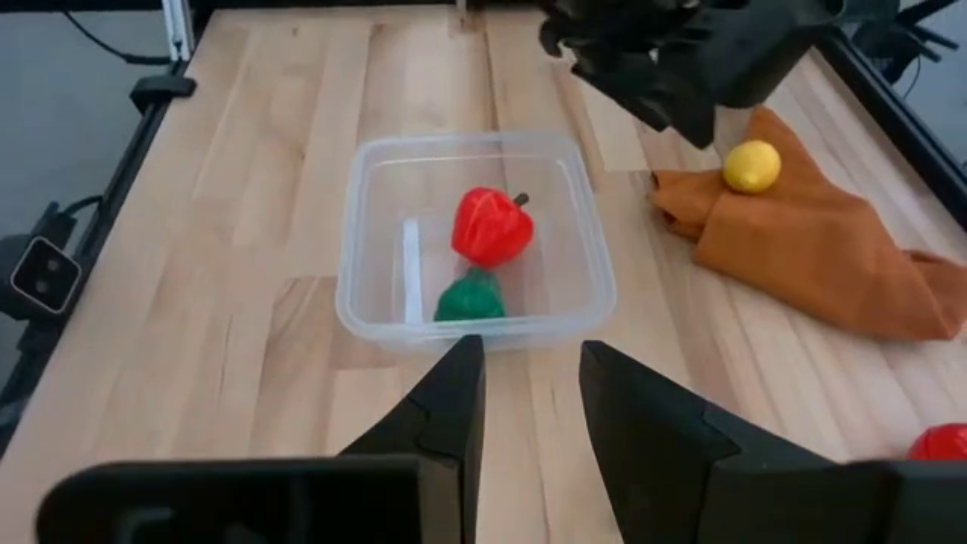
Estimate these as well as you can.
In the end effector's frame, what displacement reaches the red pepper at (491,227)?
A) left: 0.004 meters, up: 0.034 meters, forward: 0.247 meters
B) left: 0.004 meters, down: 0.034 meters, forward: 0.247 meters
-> B
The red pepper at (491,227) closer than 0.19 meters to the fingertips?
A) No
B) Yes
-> A
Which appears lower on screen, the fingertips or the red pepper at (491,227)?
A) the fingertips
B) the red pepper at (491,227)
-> A
